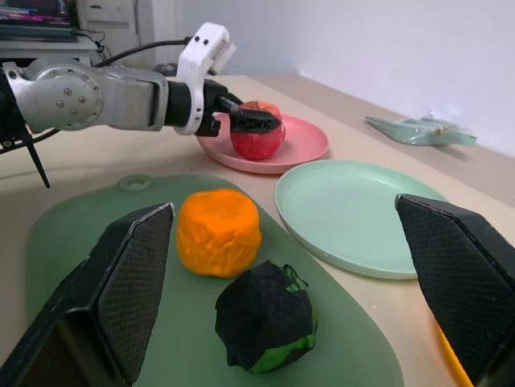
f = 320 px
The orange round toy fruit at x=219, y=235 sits 22.5 cm from the camera.
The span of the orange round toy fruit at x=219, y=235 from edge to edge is 6.3 cm.
